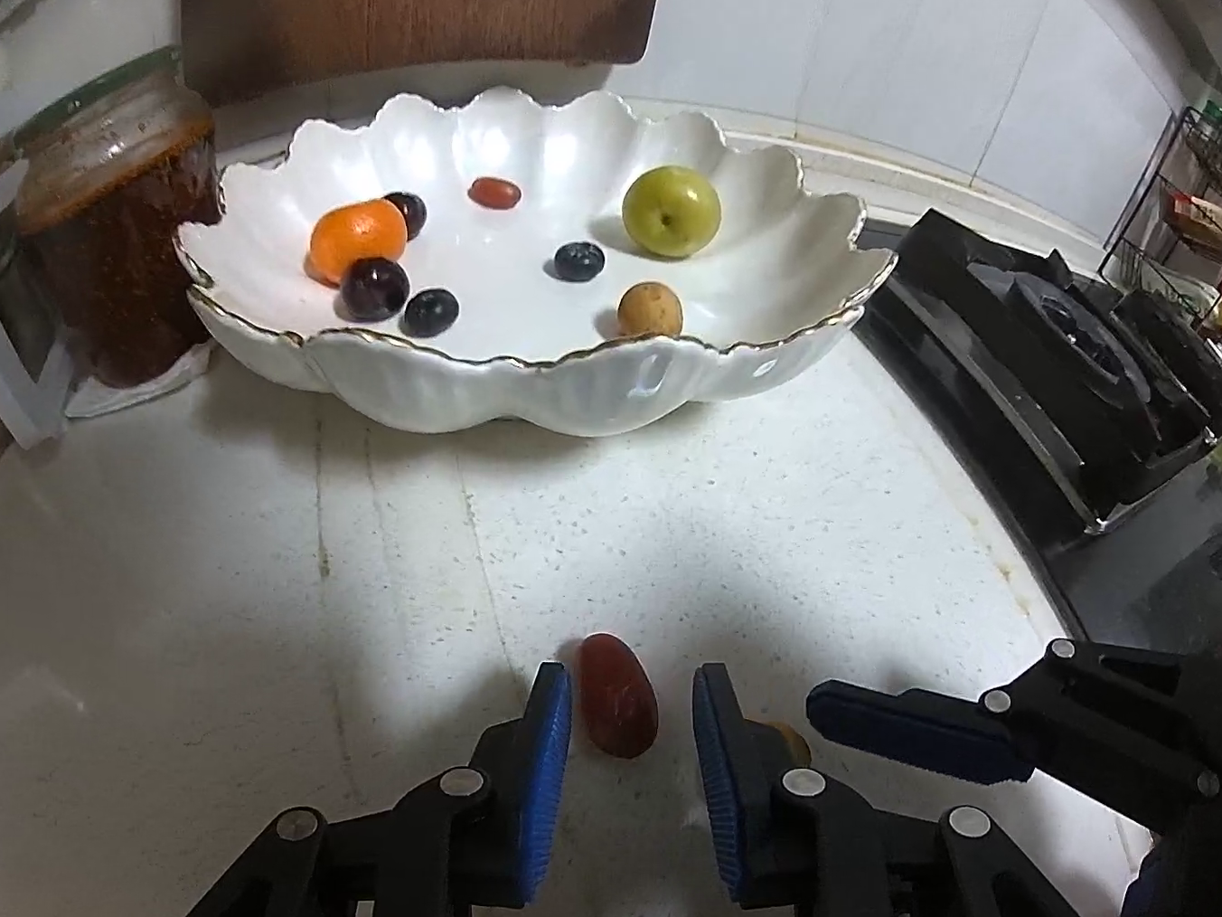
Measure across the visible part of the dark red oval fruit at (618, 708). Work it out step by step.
Actual size ~ 3.1 cm
Edge pixels: (613, 635), (622, 758)
Apparent size = sqrt((622 - 613)**2 + (758 - 635)**2) = 123 px
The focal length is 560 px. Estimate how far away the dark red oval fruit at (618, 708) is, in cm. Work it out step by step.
Distance from the camera = focal length * actual size / apparent size = 560 * 3.1 / 123 = 14.1 cm
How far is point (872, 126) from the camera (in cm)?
35.1
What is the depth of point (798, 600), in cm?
16.8
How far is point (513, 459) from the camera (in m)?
0.182
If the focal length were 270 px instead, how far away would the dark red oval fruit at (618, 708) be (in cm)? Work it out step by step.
Distance from the camera = focal length * actual size / apparent size = 270 * 3.1 / 123 = 6.8 cm
